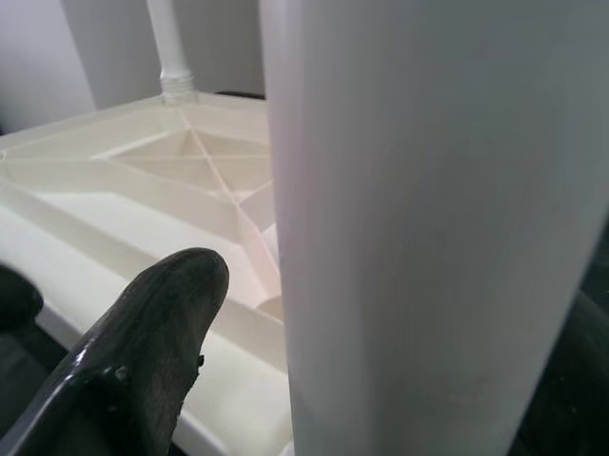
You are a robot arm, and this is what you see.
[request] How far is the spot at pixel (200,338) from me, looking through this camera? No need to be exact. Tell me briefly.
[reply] 80 mm.
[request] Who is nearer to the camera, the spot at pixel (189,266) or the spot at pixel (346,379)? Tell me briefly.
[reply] The spot at pixel (346,379), it seems.
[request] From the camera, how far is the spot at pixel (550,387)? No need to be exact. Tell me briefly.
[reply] The depth is 61 mm.
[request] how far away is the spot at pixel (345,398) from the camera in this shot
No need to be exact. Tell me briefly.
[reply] Somewhere near 61 mm.
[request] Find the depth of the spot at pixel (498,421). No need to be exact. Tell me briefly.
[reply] Roughly 61 mm.
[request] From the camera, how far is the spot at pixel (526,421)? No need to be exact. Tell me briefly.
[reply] The depth is 64 mm.
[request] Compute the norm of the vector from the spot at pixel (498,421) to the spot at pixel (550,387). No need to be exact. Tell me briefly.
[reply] Best guess: 10 mm.
